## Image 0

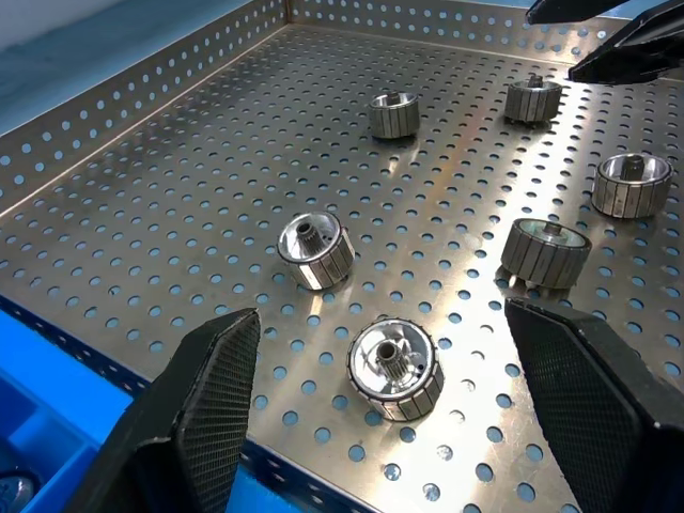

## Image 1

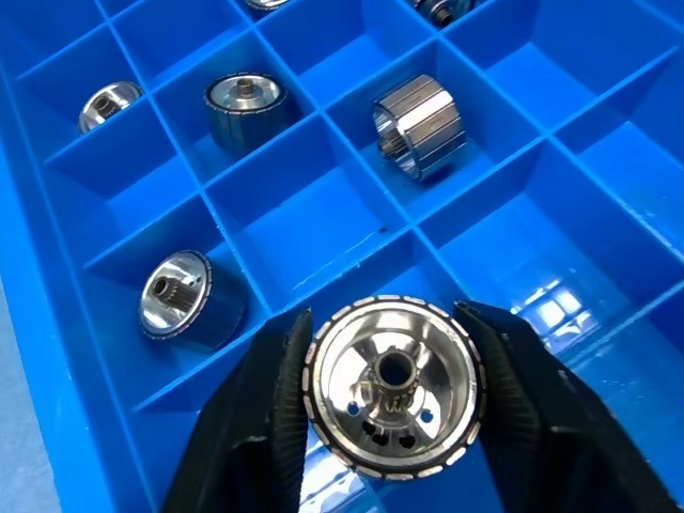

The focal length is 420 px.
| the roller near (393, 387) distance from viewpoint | 81mm. |
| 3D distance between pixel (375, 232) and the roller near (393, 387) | 92mm. |
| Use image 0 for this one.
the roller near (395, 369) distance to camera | 172mm. |
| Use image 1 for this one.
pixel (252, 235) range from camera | 175mm. |
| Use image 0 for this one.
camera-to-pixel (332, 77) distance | 416mm. |
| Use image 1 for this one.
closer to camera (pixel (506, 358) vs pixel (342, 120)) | Pixel (506, 358). |
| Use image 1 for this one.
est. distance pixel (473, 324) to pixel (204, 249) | 117mm. |
